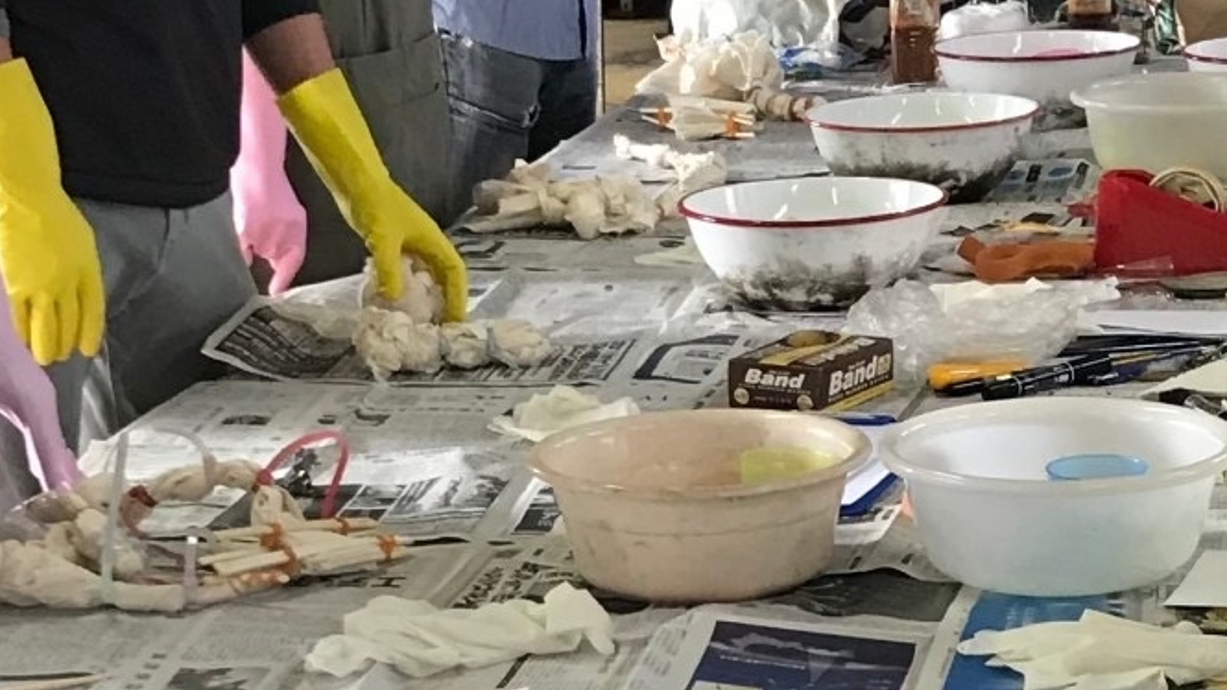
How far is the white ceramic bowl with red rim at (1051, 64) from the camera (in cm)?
383.4
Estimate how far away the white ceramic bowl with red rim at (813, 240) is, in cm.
308.6
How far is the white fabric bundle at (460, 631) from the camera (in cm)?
212.1
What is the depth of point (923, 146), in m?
3.62
